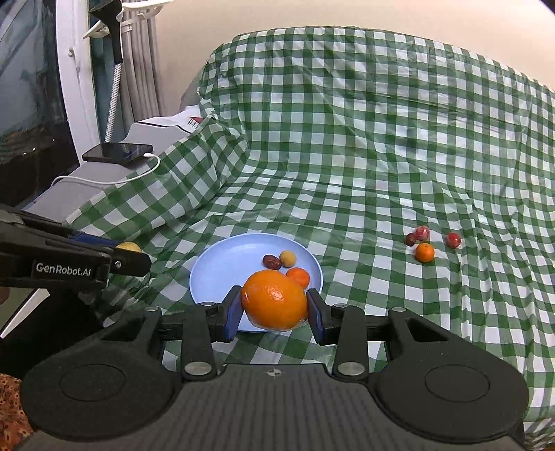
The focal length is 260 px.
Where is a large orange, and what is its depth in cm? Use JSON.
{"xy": [274, 304], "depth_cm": 12.5}
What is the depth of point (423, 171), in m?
0.605
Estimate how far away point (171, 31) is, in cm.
80.1
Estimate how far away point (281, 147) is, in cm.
71.0
